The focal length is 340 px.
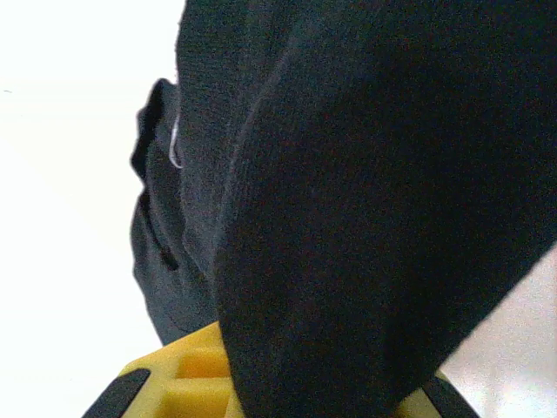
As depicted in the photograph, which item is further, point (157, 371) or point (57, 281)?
point (57, 281)

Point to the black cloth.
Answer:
(365, 192)

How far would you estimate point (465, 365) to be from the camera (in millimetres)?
333

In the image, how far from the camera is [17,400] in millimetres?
286

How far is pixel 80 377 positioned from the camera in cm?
29.7

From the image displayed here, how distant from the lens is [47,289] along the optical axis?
0.295 m

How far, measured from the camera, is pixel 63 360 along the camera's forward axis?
295 millimetres

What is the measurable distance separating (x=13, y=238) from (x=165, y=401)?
316 mm

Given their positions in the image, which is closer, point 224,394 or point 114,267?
point 224,394

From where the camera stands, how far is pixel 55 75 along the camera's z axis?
305 millimetres

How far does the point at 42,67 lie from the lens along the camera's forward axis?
0.994 feet

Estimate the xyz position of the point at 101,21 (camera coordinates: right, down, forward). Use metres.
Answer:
(-0.163, -0.175, 0.315)

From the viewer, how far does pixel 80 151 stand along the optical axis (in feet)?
1.004

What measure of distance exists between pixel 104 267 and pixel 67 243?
1.51 inches

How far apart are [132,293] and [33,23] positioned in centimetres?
25.8

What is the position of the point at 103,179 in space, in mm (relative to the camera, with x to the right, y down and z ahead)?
(-158, -27, 309)

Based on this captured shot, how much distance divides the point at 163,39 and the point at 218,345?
33.3cm
